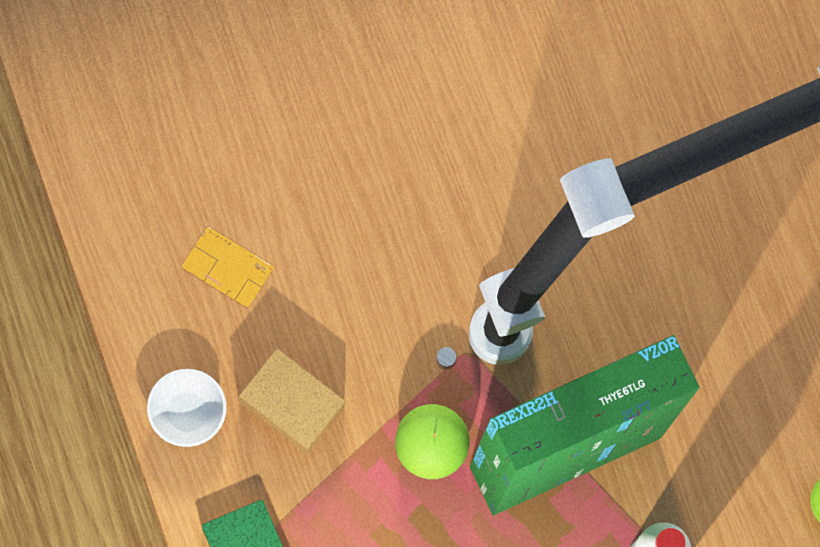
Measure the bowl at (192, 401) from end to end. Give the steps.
True span: about 8.3 cm
Edges: (159, 435), (214, 380)
Span in the image = sqrt((214 - 159)^2 + (435 - 380)^2) = 78 px
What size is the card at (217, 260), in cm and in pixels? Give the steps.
True span: about 8.5 cm
Edges: (194, 246), (260, 287)
Span in the image = sqrt((260 - 194)^2 + (287 - 246)^2) = 78 px
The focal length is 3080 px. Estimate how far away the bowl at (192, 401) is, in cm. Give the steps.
Depth = focal length * true span / span in the image = 3080 * 8.3 / 78 = 327.7 cm
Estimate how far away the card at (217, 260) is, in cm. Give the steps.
Depth = focal length * true span / span in the image = 3080 * 8.5 / 78 = 335.6 cm
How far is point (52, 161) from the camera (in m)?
3.368
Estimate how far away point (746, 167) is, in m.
3.404
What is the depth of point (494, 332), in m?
3.255
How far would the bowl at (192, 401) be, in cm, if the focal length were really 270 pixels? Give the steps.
Depth = focal length * true span / span in the image = 270 * 8.3 / 78 = 28.7 cm
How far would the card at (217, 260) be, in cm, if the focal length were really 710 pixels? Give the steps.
Depth = focal length * true span / span in the image = 710 * 8.5 / 78 = 77.4 cm
